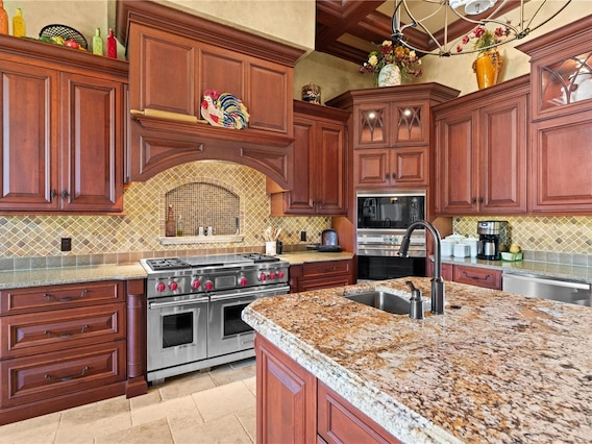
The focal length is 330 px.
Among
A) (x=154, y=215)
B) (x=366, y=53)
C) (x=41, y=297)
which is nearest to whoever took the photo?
(x=41, y=297)

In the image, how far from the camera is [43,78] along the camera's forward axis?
2.41 m

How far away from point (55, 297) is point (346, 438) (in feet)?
7.29

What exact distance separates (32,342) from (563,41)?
4.37 m

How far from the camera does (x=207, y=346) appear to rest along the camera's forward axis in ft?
9.10

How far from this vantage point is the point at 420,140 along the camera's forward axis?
11.5 feet

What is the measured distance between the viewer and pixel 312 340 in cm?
102

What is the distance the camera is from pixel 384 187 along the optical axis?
3.59 m

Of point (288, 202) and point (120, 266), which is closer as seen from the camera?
point (120, 266)

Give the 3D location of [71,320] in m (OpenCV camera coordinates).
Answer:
(-1.54, 0.68, 2.31)

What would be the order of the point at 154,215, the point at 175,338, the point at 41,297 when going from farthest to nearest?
the point at 154,215
the point at 175,338
the point at 41,297

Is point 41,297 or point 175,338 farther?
point 175,338

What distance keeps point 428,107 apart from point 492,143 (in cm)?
74

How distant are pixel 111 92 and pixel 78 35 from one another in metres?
0.60

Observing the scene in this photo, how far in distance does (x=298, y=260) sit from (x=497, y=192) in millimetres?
1964

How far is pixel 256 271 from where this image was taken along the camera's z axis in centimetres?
297

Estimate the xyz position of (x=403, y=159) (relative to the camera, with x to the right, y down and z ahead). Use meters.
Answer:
(1.16, -0.66, 3.55)

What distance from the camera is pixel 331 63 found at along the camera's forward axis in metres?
4.23

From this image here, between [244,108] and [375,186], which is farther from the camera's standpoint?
[375,186]

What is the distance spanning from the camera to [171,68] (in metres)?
2.67

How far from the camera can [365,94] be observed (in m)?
3.60

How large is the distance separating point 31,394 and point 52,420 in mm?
222

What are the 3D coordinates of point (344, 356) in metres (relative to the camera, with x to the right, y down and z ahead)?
(0.13, 0.36, 0.90)
